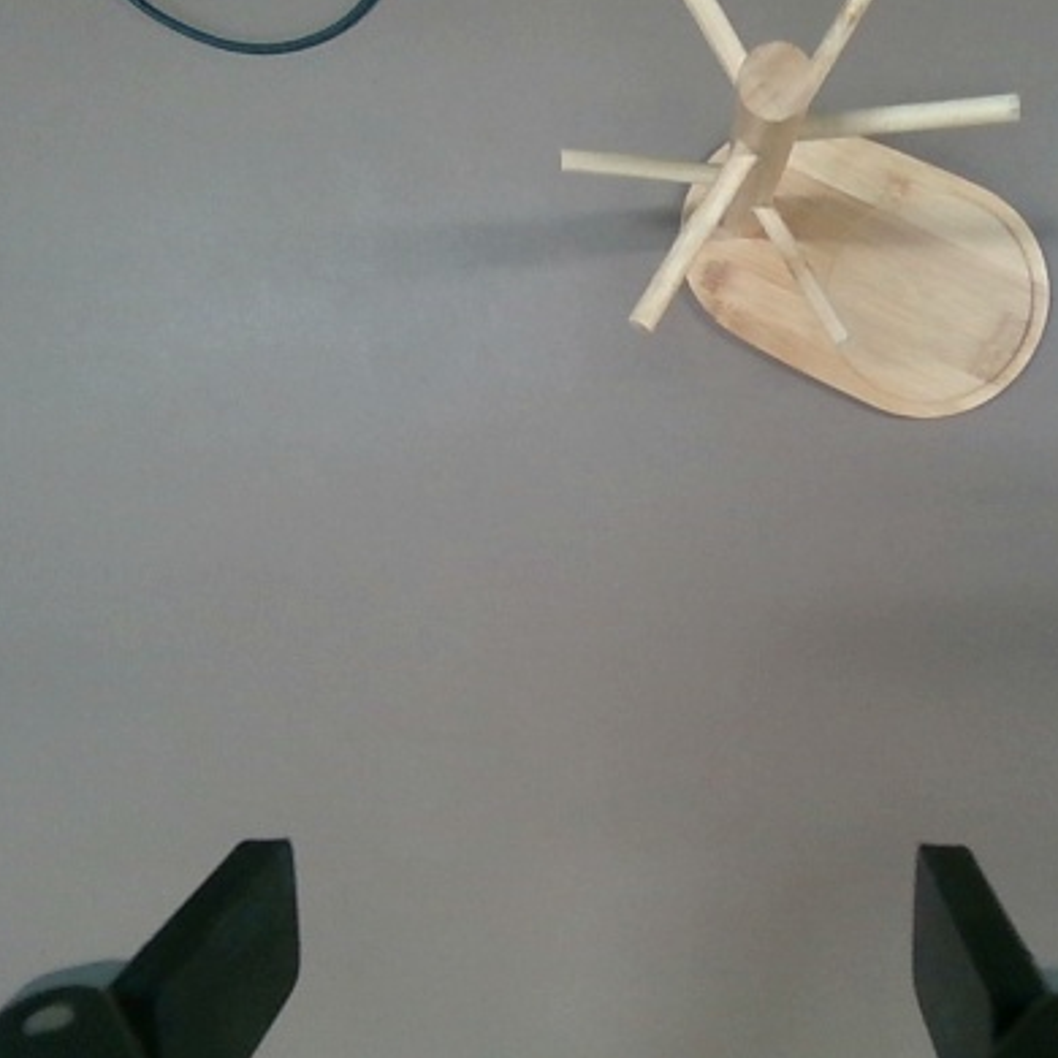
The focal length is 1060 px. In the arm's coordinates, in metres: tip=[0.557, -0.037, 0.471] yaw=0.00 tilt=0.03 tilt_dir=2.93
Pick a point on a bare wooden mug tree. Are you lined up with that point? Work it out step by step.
Bare wooden mug tree: at (779, 77)
Spot straight below the gripper: (680, 547)
Gap right in the picture: about 0.041 m
Gap up in the picture: about 0.181 m
Picture right, in the arm's axes = (cos(yaw), sin(yaw)) = (cos(0.00), sin(0.00)) = (1.000, 0.000)
Picture up, in the arm's axes = (-sin(yaw), cos(yaw)) = (0.000, 1.000)
Move = gap right * picture right + gap up * picture up = 0.041 * (1.000, 0.000) + 0.181 * (0.000, 1.000) = (0.041, 0.181) m
Target = tip + move = (0.557, -0.037) + (0.041, 0.181) = (0.598, 0.144) m
Distance to move = sqrt(0.041^2 + 0.181^2) = 0.186 m
Lined up (within 0.02 m)? 0.186 >= 0.02, so no
